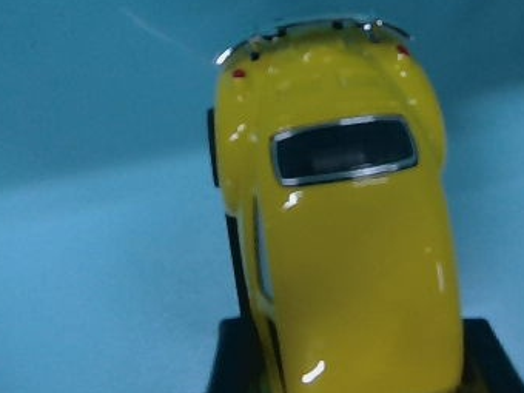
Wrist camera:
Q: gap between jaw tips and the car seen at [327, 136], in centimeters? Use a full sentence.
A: Measured from the fingertips, the car seen at [327, 136] is 6.0 centimeters away.
